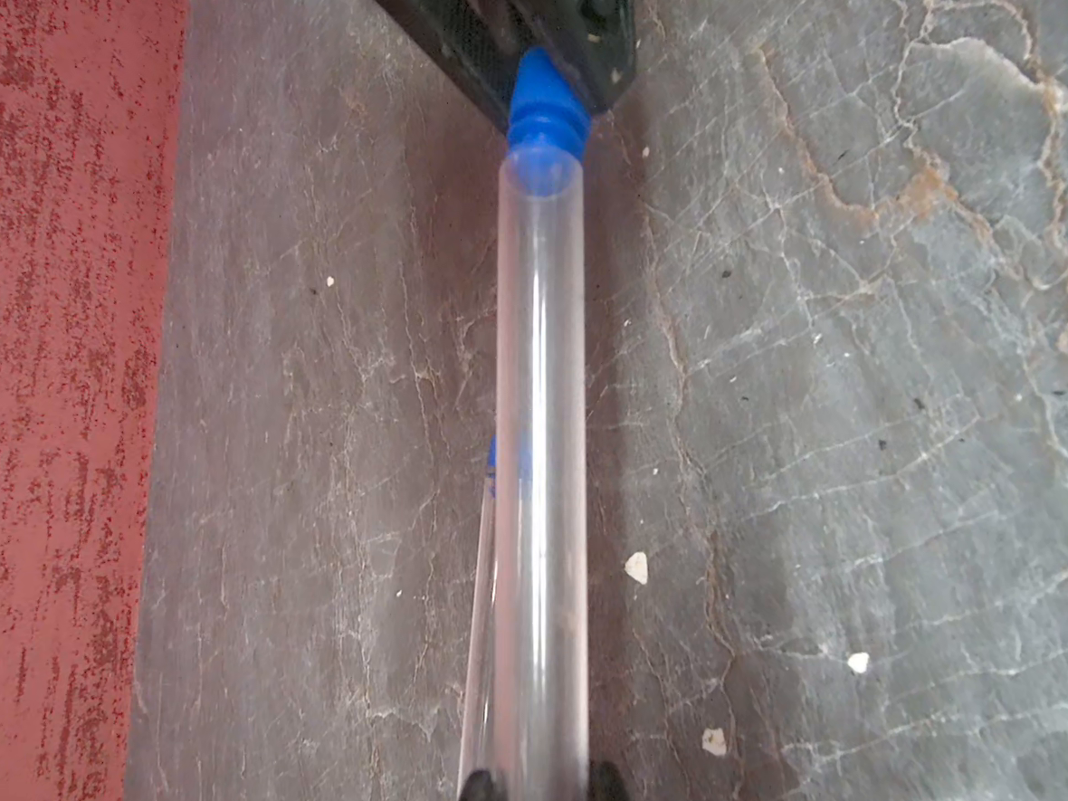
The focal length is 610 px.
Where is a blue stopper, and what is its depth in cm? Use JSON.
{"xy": [550, 119], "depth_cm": 10.8}
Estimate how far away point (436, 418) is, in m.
0.26
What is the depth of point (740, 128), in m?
0.18
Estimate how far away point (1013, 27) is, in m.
0.14
